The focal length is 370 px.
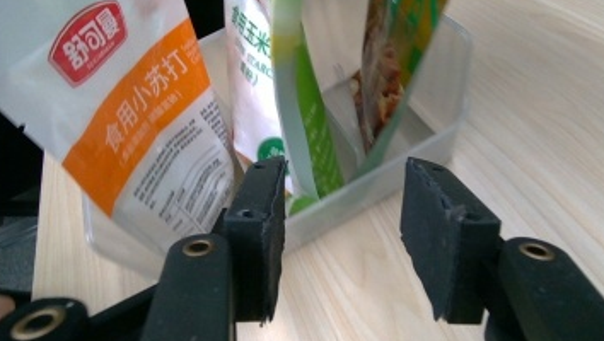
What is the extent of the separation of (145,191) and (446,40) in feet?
0.645

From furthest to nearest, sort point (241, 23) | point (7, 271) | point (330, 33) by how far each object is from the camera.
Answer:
1. point (7, 271)
2. point (330, 33)
3. point (241, 23)

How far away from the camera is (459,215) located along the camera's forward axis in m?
0.073

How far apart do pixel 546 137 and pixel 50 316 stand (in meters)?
0.297

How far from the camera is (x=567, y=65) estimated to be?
0.943ft

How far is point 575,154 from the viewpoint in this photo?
24.7 centimetres

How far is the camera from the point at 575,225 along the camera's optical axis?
22.2cm

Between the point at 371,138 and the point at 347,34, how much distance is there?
0.122 m

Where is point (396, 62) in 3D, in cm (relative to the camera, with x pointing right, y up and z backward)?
(4.9, 5.6, -19.0)

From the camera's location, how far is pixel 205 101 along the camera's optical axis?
22.1 cm

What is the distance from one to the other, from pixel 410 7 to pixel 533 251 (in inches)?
5.62

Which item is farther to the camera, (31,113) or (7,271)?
(7,271)

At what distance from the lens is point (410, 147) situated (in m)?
0.279

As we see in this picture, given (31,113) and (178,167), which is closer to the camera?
(31,113)

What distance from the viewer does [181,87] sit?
0.210 metres

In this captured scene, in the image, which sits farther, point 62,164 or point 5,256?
point 5,256

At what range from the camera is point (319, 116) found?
0.213 metres

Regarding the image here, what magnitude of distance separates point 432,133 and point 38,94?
0.245 m

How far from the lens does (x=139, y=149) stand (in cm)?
19.0

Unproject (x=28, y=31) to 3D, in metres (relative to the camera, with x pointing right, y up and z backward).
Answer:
(-0.095, 0.048, -0.128)

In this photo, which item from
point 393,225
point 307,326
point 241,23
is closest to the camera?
point 241,23

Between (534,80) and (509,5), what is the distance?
10.1cm

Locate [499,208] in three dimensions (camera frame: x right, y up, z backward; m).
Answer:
(0.129, -0.025, -0.240)
